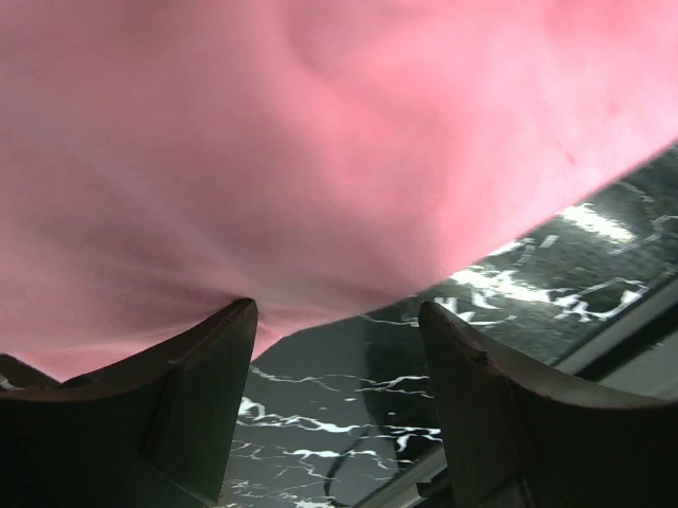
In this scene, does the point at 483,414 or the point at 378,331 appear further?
the point at 378,331

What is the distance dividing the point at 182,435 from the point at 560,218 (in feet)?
0.435

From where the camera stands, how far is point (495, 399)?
0.080 meters

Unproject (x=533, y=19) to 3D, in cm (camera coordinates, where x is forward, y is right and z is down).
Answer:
(9.7, 4.6, -5.7)

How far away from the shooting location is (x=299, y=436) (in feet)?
0.757

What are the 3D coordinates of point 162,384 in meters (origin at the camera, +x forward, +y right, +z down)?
(0.077, -0.033, 0.024)

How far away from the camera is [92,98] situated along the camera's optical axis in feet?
0.341

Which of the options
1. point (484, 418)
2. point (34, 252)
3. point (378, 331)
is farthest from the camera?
point (378, 331)

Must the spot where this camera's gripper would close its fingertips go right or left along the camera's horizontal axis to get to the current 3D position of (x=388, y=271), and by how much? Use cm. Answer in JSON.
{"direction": "right", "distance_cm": 1.9}

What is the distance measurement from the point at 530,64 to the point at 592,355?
0.536ft

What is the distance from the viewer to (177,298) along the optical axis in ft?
0.482

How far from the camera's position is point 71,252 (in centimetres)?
12.9

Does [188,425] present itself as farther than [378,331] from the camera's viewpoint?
No

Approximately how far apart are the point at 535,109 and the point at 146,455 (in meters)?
0.122

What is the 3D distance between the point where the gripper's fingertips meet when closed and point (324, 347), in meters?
0.034

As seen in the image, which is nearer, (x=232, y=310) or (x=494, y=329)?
(x=232, y=310)

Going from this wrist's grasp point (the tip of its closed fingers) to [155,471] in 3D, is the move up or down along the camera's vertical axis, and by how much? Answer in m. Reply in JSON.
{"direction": "down", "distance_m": 0.019}

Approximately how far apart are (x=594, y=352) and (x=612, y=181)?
112 mm

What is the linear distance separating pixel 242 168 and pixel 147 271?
51 millimetres

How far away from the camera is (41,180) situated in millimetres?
115

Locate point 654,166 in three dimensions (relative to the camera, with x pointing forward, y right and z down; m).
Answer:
(0.130, 0.100, -0.029)

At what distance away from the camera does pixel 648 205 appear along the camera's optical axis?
141 millimetres

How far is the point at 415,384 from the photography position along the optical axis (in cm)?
20.6

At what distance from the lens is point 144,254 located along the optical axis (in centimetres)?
13.4

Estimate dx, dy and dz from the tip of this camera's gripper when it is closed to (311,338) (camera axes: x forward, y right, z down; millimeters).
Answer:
(22, -10, 14)

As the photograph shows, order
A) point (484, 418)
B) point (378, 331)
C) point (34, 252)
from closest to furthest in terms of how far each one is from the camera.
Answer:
point (484, 418) < point (34, 252) < point (378, 331)

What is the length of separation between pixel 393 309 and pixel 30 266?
125 millimetres
